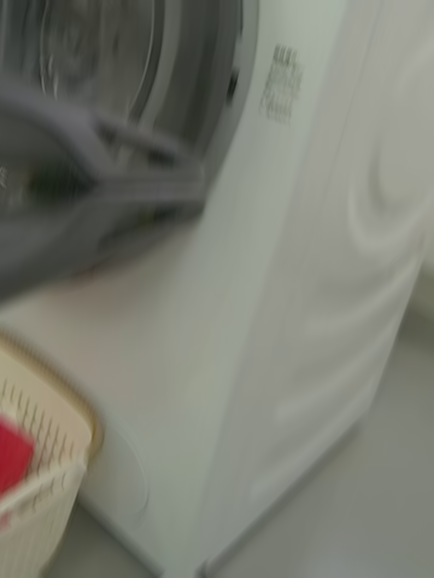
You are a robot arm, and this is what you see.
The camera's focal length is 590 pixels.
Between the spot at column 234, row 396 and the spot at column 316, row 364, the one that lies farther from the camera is the spot at column 316, row 364.
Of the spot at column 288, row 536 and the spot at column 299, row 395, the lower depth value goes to the spot at column 299, row 395.
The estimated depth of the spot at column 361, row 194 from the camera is 0.512 meters.
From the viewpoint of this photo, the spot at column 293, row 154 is 0.418 meters away.
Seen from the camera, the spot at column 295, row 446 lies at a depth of 0.654 meters.
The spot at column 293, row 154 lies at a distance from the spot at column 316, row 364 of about 0.252 meters.
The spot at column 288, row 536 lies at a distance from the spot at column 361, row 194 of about 0.405 meters.
